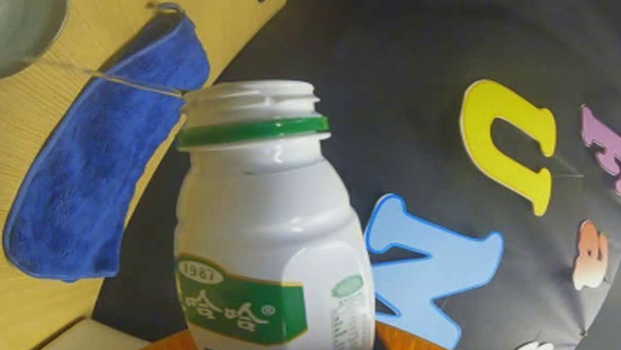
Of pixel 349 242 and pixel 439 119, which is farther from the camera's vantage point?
pixel 439 119

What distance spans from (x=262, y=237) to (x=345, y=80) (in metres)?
0.526

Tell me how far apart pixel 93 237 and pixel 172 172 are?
0.602 ft

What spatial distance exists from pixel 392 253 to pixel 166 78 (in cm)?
43.0

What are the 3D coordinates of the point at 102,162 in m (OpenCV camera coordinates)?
(-0.192, -0.022, 0.243)

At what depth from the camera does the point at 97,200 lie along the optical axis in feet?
0.831

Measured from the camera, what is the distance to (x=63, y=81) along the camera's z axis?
6.18 inches

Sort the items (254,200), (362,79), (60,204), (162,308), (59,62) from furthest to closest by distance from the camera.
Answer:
(362,79), (162,308), (60,204), (59,62), (254,200)

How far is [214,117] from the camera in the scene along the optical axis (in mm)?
76

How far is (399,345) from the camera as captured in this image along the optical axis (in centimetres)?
10.3

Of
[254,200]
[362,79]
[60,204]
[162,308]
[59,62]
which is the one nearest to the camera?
[254,200]

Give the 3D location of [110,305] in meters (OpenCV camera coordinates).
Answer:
(-0.324, 0.230, 0.384)

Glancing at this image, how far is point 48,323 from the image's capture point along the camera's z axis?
0.229 metres

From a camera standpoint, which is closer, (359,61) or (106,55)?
(106,55)

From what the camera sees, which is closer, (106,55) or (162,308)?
(106,55)

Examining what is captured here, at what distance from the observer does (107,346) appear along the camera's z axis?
29.0 cm

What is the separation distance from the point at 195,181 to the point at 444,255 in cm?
51.5

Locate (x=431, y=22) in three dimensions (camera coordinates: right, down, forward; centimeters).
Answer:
(29.5, -42.2, 58.9)

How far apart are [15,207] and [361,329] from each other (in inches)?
9.45

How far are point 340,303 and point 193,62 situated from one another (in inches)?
13.65

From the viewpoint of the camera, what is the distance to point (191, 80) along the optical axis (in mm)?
341

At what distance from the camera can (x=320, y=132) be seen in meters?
0.083

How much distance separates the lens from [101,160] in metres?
0.241
